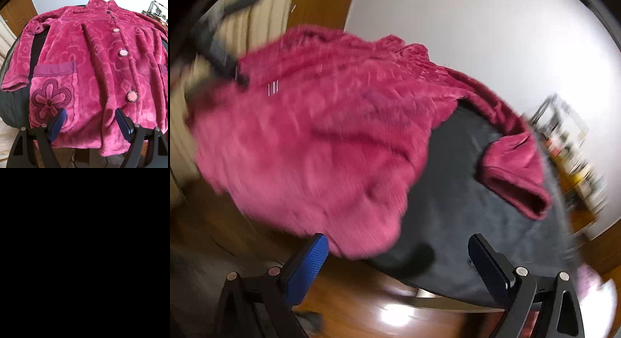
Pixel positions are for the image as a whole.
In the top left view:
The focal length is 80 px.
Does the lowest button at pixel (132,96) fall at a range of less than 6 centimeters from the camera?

no

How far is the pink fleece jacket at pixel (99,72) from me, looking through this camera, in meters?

0.137 meters

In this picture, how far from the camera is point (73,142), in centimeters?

10.1 centimeters

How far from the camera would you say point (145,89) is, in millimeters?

126 millimeters

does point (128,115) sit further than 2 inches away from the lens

yes

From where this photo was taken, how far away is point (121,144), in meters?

0.093 meters

